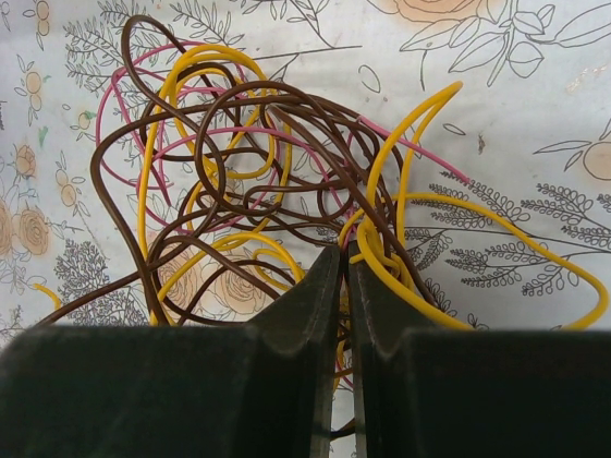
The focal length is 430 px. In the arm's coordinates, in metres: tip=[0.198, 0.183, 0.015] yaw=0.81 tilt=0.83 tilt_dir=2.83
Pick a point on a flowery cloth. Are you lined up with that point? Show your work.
Flowery cloth: at (564, 32)
Going straight down, the gripper lands at: (344, 256)
Offset right in the image ≈ 0.065 m
Offset up in the image ≈ 0.069 m
Image right, in the arm's axes = (cos(yaw), sin(yaw)) = (cos(0.81), sin(0.81)) = (0.689, 0.724)
Image up, in the arm's axes = (-sin(yaw), cos(yaw)) = (-0.724, 0.689)
Move = offset right * image right + offset up * image up = 0.065 * (0.689, 0.724) + 0.069 * (-0.724, 0.689) = (-0.005, 0.095) m
Target = tip + move = (0.198, 0.183) + (-0.005, 0.095) = (0.193, 0.278) m
Distance to move = sqrt((-0.005)^2 + 0.095^2) = 0.095 m
Lined up (within 0.02 m)? 0.095 >= 0.02, so no
